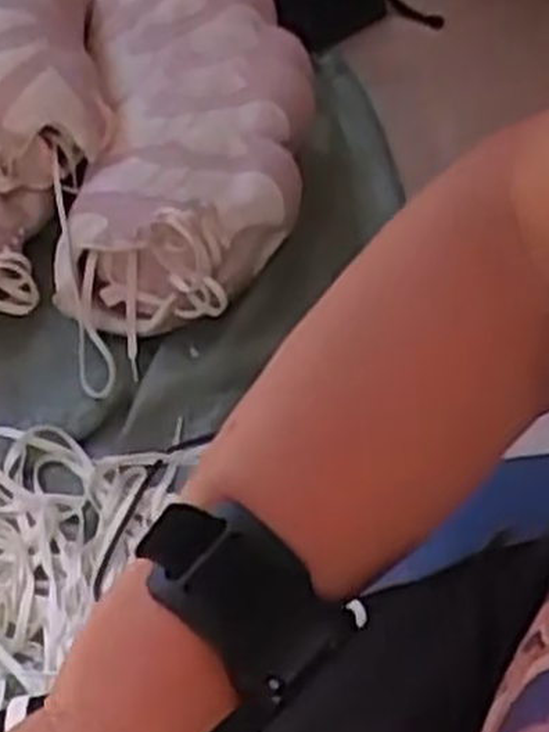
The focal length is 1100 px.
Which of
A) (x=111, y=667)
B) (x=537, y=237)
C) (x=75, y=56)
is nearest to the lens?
(x=111, y=667)

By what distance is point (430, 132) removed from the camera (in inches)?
50.59

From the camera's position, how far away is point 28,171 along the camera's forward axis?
952 millimetres

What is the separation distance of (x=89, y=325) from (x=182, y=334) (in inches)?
3.23

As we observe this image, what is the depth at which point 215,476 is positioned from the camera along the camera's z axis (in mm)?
319

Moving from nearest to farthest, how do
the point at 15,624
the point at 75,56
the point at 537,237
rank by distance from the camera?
the point at 537,237 → the point at 15,624 → the point at 75,56

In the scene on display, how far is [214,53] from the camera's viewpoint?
39.04 inches

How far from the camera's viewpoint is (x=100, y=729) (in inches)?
11.34

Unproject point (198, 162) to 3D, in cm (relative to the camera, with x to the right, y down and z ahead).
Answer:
(-6.4, -16.7, 94.2)

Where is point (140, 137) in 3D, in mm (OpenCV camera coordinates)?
(-115, -192, 961)

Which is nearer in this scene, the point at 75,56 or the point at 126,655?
the point at 126,655

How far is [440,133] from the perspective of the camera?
130.2 cm

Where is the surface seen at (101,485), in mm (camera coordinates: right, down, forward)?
(-141, 97, 887)

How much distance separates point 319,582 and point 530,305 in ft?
0.324

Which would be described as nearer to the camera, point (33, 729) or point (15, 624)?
point (33, 729)

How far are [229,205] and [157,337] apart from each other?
0.126m

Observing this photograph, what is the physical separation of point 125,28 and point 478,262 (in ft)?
2.521

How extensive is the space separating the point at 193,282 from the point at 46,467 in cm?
19.7

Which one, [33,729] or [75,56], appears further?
[75,56]

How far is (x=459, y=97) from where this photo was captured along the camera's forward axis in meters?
1.314

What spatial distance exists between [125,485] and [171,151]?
27.9 centimetres

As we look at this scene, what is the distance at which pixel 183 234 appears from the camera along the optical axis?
2.963 feet

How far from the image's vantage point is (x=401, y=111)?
1241 millimetres
